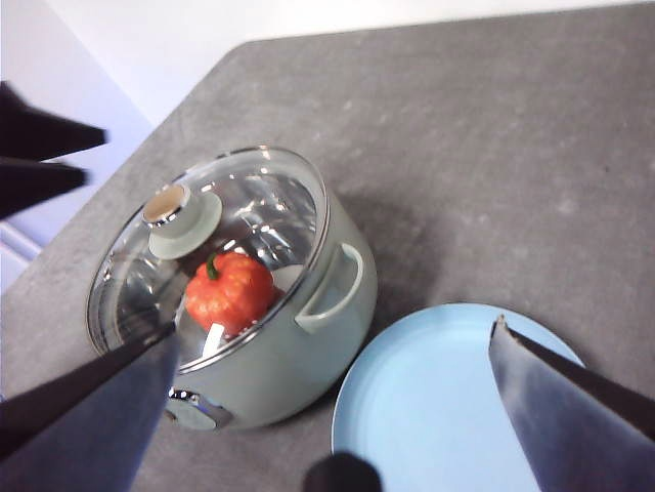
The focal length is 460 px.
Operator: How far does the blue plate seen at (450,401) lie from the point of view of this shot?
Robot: approximately 14.6 inches
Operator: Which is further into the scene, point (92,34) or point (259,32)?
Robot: point (92,34)
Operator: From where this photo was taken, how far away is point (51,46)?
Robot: approximately 47.9 inches
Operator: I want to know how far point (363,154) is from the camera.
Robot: approximately 23.5 inches
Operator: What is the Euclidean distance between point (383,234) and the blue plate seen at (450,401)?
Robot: approximately 7.7 inches
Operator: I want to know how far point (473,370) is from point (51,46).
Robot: approximately 53.4 inches
